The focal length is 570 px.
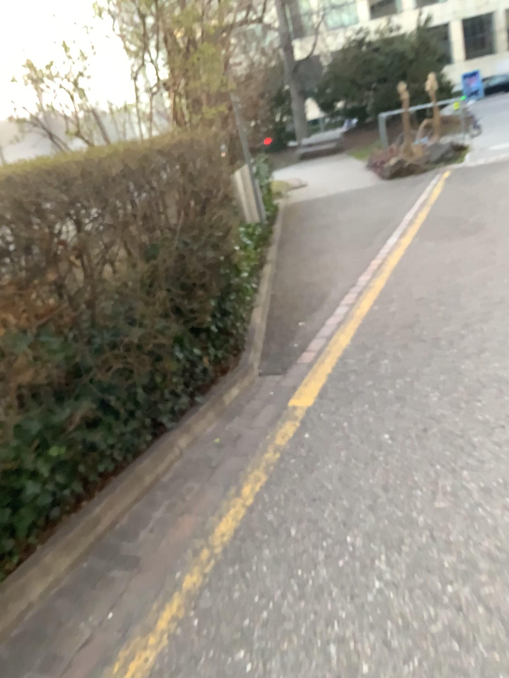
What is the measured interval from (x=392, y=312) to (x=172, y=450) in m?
2.08

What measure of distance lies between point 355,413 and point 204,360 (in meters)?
0.91

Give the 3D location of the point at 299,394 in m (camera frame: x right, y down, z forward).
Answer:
(0.26, 0.36, 3.23)

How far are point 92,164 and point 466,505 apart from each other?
1.96 metres

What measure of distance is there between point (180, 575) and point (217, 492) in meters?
0.48

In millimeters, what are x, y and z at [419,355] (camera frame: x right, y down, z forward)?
(973, 137, 3361)

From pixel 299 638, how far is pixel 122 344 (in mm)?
1456

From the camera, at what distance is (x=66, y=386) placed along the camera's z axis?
7.48 ft

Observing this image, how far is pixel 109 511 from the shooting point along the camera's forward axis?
239 cm

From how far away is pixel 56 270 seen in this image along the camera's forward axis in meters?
2.19

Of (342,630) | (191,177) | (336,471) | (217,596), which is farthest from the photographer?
(191,177)

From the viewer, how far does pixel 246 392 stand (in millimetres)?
3379

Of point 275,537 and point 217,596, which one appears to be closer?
point 217,596

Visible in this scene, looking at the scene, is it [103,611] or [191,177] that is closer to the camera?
[103,611]

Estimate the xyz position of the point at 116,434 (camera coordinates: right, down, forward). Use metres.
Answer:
(-0.62, 0.46, 2.59)

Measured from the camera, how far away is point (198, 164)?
3.13m

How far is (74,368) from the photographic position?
2.31 meters

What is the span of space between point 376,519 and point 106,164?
1777 millimetres

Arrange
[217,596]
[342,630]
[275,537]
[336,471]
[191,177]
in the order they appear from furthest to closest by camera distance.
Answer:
[191,177]
[336,471]
[275,537]
[217,596]
[342,630]

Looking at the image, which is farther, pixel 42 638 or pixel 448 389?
pixel 448 389

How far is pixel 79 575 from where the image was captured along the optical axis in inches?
85.4

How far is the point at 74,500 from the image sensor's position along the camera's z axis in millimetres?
2379

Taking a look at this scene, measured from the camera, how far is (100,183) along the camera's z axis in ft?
7.79
